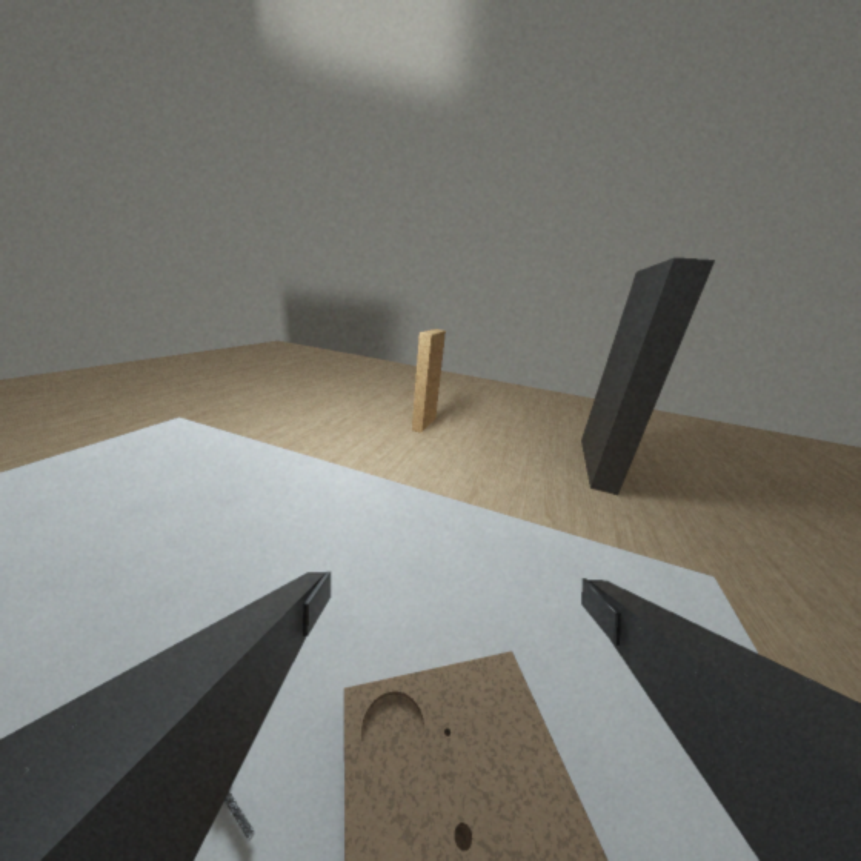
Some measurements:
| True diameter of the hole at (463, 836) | 0.010m |
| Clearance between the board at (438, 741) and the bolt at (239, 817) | 0.047m |
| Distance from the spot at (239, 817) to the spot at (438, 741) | 0.115m |
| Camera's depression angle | 24 deg |
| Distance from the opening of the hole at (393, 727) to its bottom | 0.004m |
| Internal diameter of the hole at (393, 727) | 0.041m |
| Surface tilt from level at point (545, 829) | 0 deg |
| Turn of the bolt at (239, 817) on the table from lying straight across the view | 34 deg |
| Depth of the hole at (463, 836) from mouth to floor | 0.007m |
